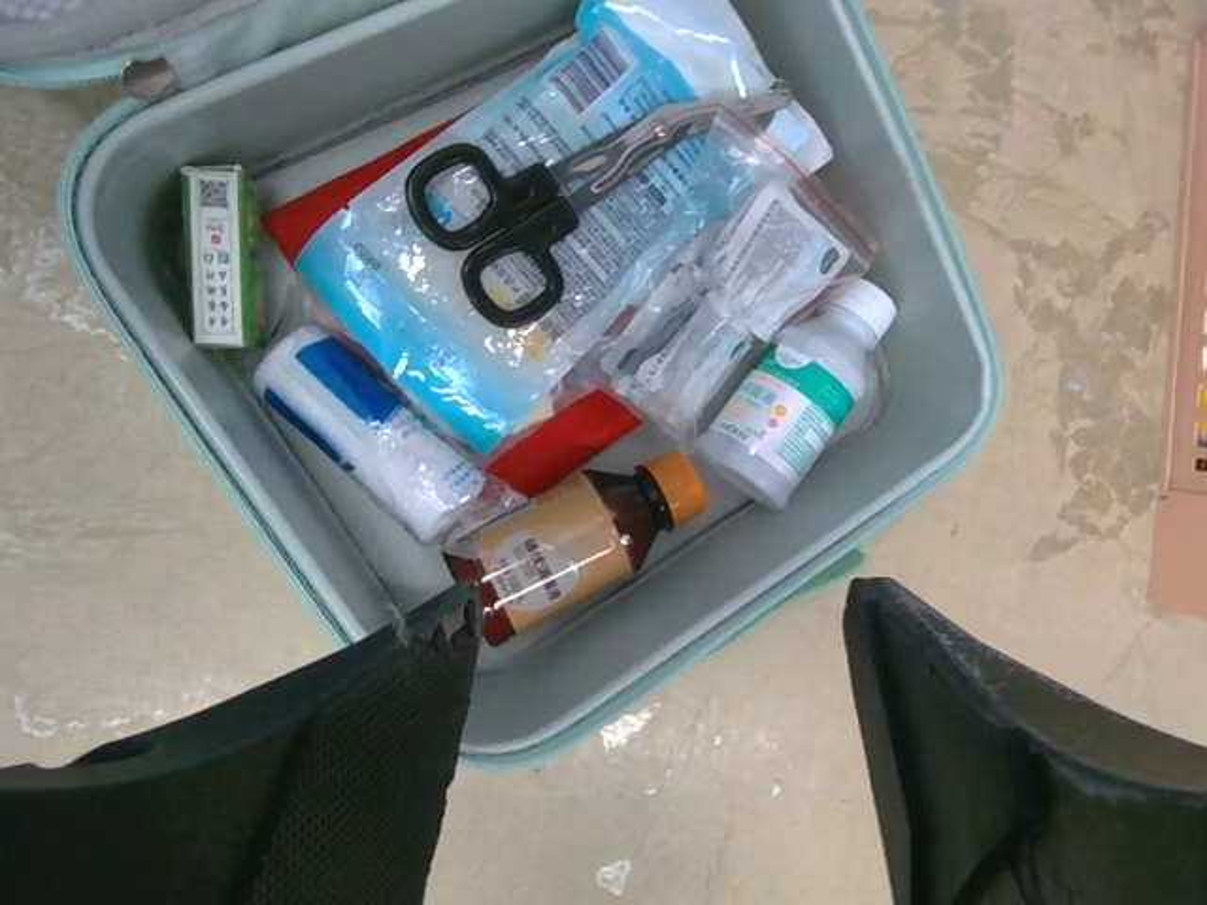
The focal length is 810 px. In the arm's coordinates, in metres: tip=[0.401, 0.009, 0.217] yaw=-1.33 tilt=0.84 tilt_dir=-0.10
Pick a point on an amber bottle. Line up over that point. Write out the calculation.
Amber bottle: at (557, 551)
Going straight down, the gripper lands at: (545, 508)
Error right in the picture: about 0.003 m
Error up in the picture: about -0.015 m
Picture right, in the arm's axes = (cos(yaw), sin(yaw)) = (cos(-1.33), sin(-1.33)) = (0.238, -0.971)
Picture up, in the arm's axes = (-sin(yaw), cos(yaw)) = (0.971, 0.238)
Move = error right * picture right + error up * picture up = 0.003 * (0.238, -0.971) + (-0.015) * (0.971, 0.238) = (-0.014, -0.006) m
Target = tip + move = (0.401, 0.009) + (-0.014, -0.006) = (0.387, 0.003) m
Distance to move = sqrt((-0.014)^2 + (-0.006)^2) = 0.015 m
Already lined up (within 0.02 m)? 0.015 < 0.02, so yes
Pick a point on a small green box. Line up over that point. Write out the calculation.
Small green box: at (217, 187)
Going straight down, the gripper lands at: (545, 508)
Error right in the picture: about -0.101 m
Error up in the picture: about 0.103 m
Picture right, in the arm's axes = (cos(yaw), sin(yaw)) = (cos(-1.33), sin(-1.33)) = (0.238, -0.971)
Picture up, in the arm's axes = (-sin(yaw), cos(yaw)) = (0.971, 0.238)
Move = error right * picture right + error up * picture up = -0.101 * (0.238, -0.971) + 0.103 * (0.971, 0.238) = (0.076, 0.123) m
Target = tip + move = (0.401, 0.009) + (0.076, 0.123) = (0.477, 0.132) m
Distance to move = sqrt(0.076^2 + 0.123^2) = 0.145 m
Already lined up (within 0.02 m)? 0.145 >= 0.02, so no
